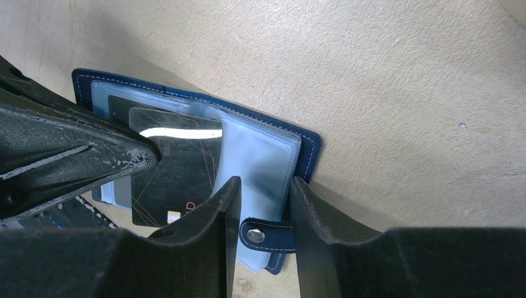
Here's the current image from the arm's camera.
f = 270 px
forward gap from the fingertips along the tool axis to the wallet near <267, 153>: 0.011 meters
